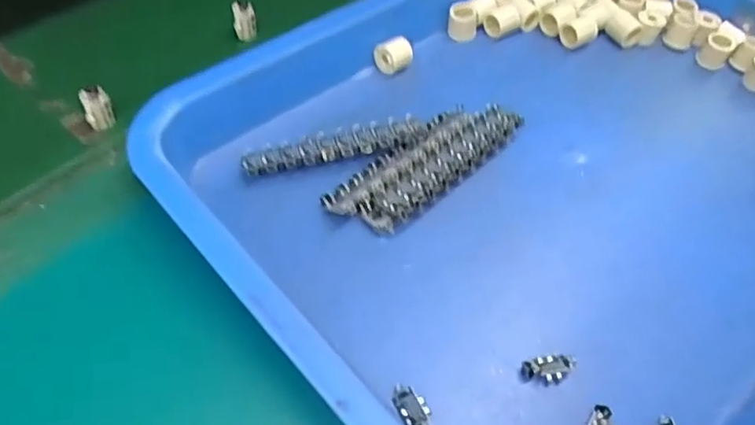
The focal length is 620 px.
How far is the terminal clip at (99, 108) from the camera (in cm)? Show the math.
Opposite edges: (90, 86), (104, 130)
Actual size ≈ 2.8 cm
Size in the image = sqrt((104 - 90)^2 + (130 - 86)^2) = 46 px
Distance from the camera = focal length * actual size / size in the image = 620 * 2.8 / 46 = 37.7 cm
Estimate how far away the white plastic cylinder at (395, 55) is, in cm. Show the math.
Opposite edges: (374, 64), (412, 47)
Actual size ≈ 2.8 cm
Size in the image = sqrt((412 - 374)^2 + (64 - 47)^2) = 42 px
Distance from the camera = focal length * actual size / size in the image = 620 * 2.8 / 42 = 41.3 cm
